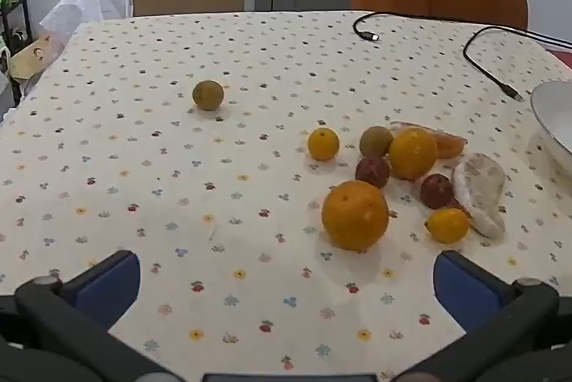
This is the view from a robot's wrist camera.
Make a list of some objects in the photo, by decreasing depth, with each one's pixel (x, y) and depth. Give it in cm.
1. brown-green round fruit: [208, 95], 38.2 cm
2. brown-green round fruit: [376, 141], 33.7 cm
3. orange fruit: [323, 143], 33.5 cm
4. orange fruit: [413, 152], 31.7 cm
5. brown-green round fruit: [375, 171], 31.2 cm
6. brown-green round fruit: [436, 190], 30.2 cm
7. small yellow fruit: [446, 226], 27.5 cm
8. orange fruit: [355, 215], 25.8 cm

